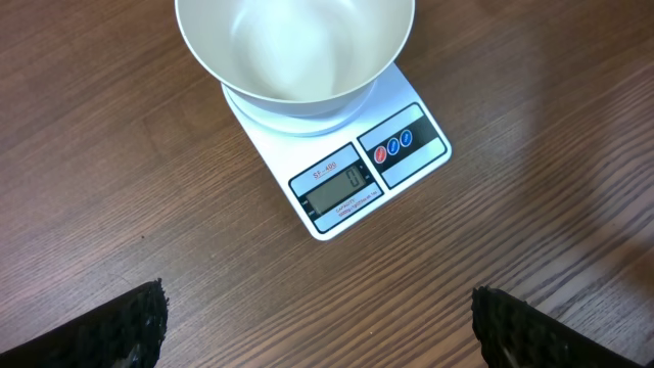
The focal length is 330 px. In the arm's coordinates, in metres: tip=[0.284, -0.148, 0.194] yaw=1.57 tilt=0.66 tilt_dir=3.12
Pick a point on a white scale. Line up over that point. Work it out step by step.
White scale: pixel (345, 157)
Spot straight below the gripper: (322, 267)
Gap right in the picture ≈ 0.020 m
Gap up in the picture ≈ 0.096 m
Picture right, in the arm's axes = (cos(yaw), sin(yaw)) = (cos(1.57), sin(1.57)) = (0.001, 1.000)
Picture up, in the arm's axes = (-sin(yaw), cos(yaw)) = (-1.000, 0.001)
Move = gap right × picture right + gap up × picture up = 0.020 × (0.001, 1.000) + 0.096 × (-1.000, 0.001) = (-0.096, 0.020) m
New position = tip + move = (0.284, -0.148) + (-0.096, 0.020) = (0.188, -0.128) m
Length of the move = √((-0.096)² + 0.020²) = 0.098 m
Lined up before the move (within 0.02 m)? 0.098 ≥ 0.02, so no
